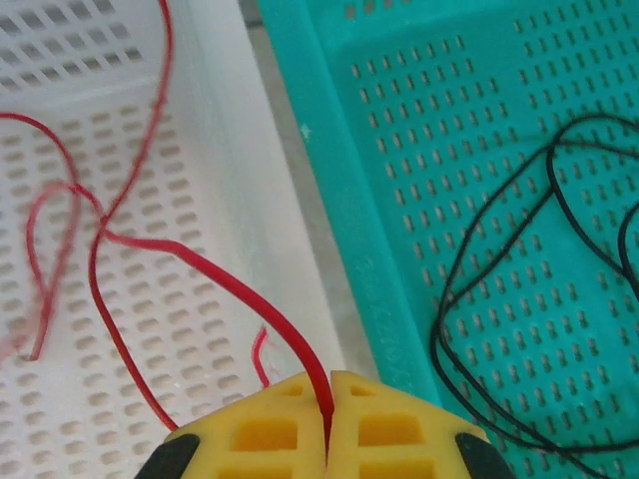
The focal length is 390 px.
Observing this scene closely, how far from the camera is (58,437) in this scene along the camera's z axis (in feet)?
0.62

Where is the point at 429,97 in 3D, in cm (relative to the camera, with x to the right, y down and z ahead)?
(6.2, -8.2, 22.0)

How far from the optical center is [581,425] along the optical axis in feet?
0.66

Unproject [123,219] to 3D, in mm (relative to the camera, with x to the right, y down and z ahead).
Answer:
(-102, -13, 203)

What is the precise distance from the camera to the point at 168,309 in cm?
19.8

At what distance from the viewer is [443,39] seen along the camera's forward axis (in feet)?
0.73

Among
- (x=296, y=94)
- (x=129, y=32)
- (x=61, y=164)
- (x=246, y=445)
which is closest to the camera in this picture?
(x=246, y=445)

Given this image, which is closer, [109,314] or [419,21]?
[109,314]

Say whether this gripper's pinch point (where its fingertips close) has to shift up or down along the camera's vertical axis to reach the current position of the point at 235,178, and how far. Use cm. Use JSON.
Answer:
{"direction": "up", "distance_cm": 5.4}

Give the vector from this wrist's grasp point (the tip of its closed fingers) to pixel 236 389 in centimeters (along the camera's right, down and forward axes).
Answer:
(-4.2, 3.7, 10.0)

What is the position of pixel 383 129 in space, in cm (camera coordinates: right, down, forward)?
(3.5, -6.3, 21.5)

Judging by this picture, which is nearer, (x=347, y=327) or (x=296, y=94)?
(x=296, y=94)

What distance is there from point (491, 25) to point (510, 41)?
0.01m

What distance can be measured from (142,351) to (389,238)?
0.455 ft

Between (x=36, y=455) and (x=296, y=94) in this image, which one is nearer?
(x=296, y=94)

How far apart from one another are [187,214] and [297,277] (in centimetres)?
12.0

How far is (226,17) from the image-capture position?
0.368 ft

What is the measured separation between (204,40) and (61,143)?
140mm

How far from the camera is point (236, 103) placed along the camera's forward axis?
110mm

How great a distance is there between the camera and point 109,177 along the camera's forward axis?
20.5 cm

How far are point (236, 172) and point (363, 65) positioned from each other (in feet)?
0.47

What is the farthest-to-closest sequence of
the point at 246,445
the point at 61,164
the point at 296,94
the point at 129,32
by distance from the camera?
the point at 61,164
the point at 129,32
the point at 296,94
the point at 246,445

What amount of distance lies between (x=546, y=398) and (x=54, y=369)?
9.85 inches

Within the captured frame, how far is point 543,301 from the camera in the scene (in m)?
0.21

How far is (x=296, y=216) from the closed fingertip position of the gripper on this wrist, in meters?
0.04

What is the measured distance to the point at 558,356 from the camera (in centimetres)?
20.4

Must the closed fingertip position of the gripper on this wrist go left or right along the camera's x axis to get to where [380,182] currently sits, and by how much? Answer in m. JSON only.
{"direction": "right", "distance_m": 0.032}
